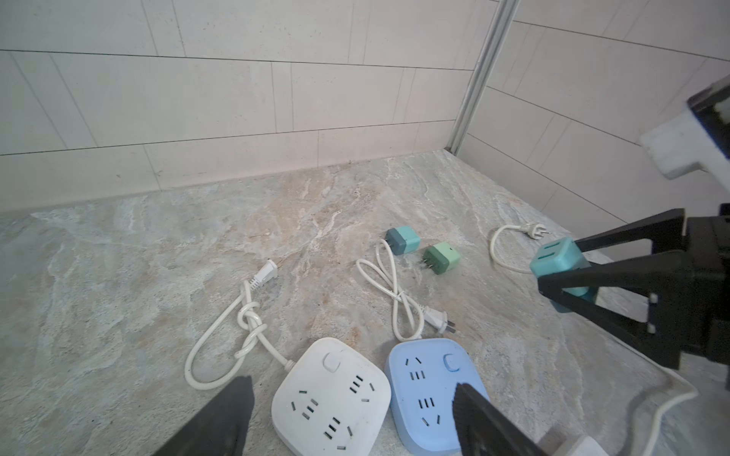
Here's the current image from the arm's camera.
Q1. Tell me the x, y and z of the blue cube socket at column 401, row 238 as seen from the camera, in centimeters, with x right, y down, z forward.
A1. (8.2, -0.6, 42.6)

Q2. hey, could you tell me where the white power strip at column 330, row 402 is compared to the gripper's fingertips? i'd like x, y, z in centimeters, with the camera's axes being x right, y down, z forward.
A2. (-1.9, 9.0, 14.6)

